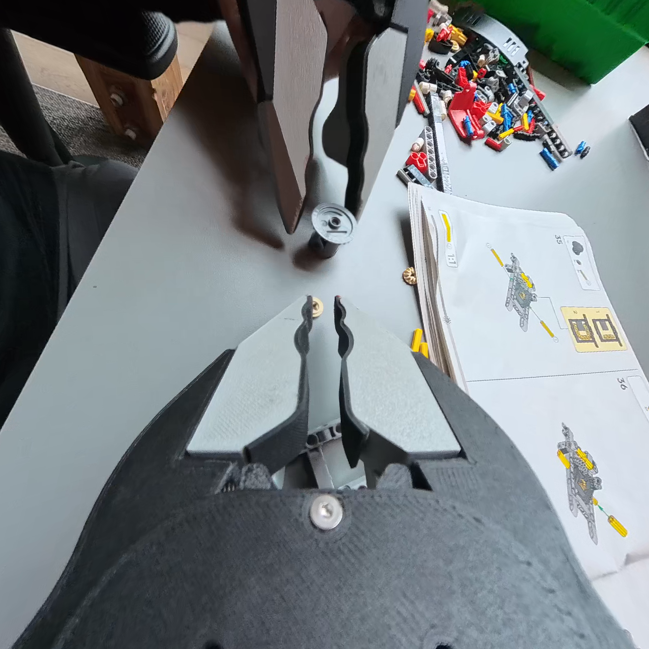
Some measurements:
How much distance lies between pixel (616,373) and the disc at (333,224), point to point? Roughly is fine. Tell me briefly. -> About 10 inches.
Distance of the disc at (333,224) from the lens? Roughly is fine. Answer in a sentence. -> I'd say 6 inches.
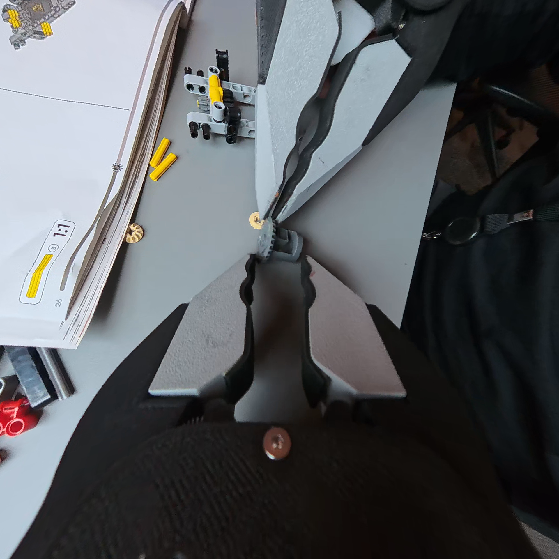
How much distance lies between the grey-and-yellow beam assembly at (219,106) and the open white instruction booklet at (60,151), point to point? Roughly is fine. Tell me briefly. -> About 4 inches.
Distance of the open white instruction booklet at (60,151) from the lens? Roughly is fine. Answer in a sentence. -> I'd say 6 inches.
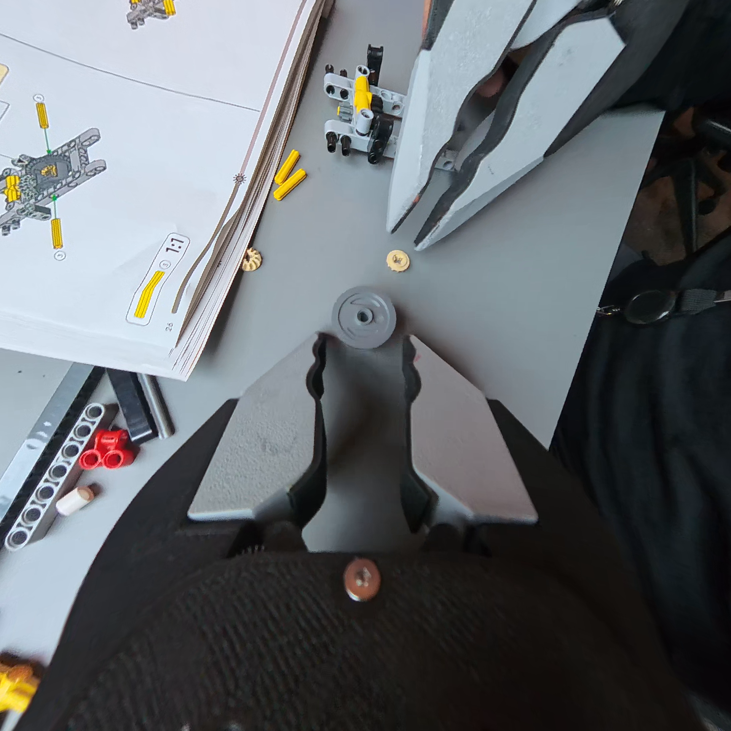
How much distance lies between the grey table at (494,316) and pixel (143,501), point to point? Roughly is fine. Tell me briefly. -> About 7 inches.
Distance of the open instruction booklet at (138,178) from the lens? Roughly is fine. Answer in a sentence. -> I'd say 6 inches.
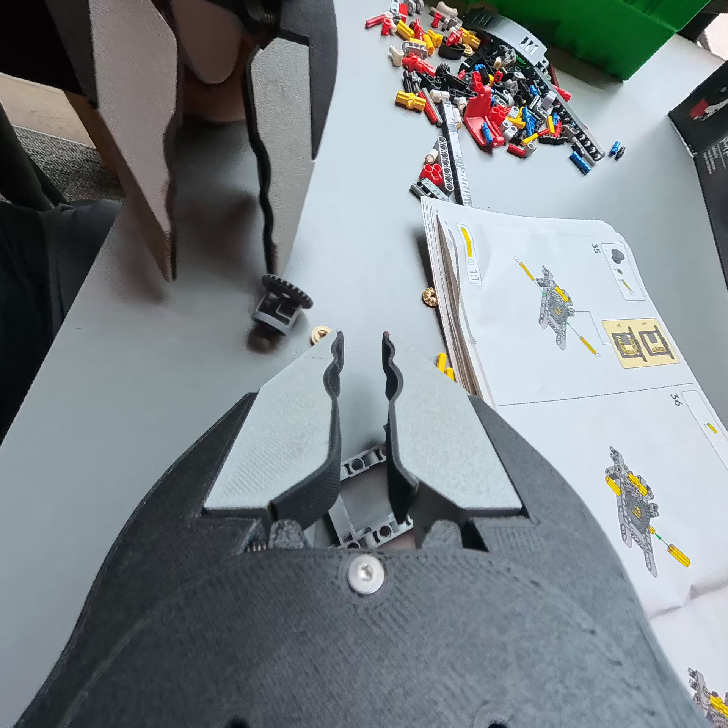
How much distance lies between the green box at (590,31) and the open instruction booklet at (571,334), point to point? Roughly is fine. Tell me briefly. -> About 15 inches.
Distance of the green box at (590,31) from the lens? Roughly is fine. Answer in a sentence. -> I'd say 13 inches.
